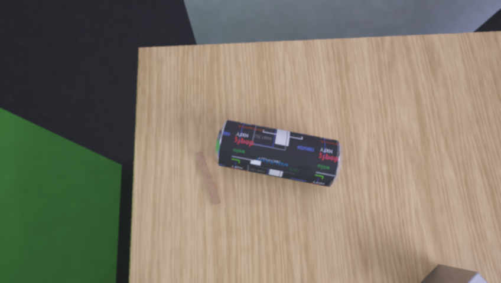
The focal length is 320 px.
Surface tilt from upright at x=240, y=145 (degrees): 79
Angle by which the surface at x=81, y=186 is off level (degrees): 90
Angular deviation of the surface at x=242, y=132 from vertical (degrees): 69
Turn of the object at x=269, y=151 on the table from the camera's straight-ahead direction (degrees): 79
